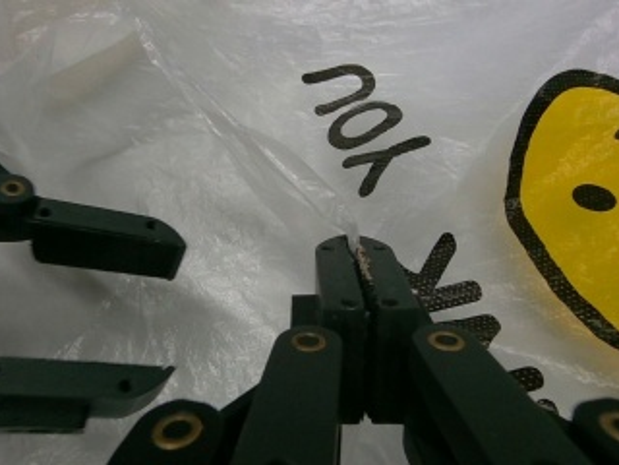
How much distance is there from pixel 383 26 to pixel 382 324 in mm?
179

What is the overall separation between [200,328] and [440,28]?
17.3 cm

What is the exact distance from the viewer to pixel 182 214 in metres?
0.160

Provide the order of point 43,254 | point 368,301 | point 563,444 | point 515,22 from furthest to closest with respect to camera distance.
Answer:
point 515,22 > point 43,254 > point 368,301 > point 563,444

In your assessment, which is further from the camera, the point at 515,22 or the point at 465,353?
the point at 515,22

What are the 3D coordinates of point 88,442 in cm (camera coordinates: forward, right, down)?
(13.3, -7.1, 6.7)

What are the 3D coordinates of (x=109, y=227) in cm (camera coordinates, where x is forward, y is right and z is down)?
(12.0, -5.7, -0.1)

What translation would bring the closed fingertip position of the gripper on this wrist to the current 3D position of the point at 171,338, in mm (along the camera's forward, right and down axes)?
(14, -50, 25)

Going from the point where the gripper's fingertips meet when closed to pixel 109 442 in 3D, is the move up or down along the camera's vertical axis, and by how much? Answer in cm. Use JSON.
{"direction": "down", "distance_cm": 6.0}

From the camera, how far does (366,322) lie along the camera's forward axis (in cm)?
7.5

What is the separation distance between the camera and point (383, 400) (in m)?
0.074

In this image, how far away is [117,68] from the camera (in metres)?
0.200

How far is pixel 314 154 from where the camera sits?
166 mm

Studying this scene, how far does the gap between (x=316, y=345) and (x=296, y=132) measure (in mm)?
121

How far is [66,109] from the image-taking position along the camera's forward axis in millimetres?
193

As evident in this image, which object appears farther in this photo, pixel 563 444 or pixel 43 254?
pixel 43 254

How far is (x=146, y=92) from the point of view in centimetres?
19.0

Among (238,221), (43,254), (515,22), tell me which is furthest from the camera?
(515,22)

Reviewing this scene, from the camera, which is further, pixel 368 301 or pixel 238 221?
pixel 238 221

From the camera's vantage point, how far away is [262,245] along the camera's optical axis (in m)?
0.143

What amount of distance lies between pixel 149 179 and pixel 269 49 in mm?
84

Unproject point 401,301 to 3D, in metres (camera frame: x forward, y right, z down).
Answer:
(0.075, 0.016, 0.012)

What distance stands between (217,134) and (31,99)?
3.98 inches

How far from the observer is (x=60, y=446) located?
0.438ft

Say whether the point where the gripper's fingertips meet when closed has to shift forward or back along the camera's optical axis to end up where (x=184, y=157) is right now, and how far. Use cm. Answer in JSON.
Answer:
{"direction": "forward", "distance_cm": 6.0}

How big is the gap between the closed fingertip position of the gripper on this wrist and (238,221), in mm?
54

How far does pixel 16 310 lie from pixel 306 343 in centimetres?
14.9
